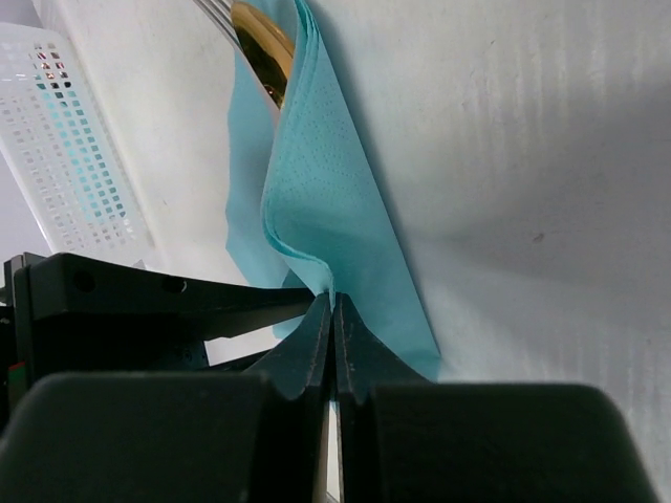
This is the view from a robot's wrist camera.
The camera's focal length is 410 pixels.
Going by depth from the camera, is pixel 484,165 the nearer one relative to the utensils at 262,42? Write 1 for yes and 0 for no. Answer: 1
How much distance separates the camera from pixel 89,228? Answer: 0.494 m
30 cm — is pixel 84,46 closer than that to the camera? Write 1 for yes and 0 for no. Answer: 0
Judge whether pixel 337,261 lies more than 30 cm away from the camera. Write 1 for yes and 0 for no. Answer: 0
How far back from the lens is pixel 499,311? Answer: 0.134 m
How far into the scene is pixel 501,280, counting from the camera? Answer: 0.128 m
